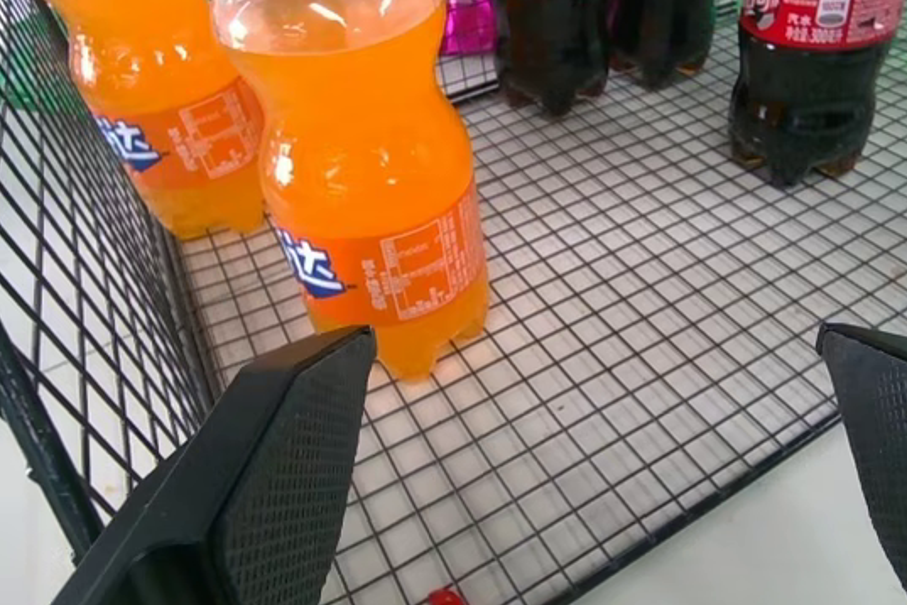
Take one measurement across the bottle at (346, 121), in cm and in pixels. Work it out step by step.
True span ≈ 5.0 cm
Edge pixels: (264, 135), (449, 104)
Span in pixels = √((449 - 264)² + (135 - 104)²) = 188 px
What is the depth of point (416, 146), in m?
0.180
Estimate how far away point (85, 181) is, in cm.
23.4
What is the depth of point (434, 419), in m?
0.222
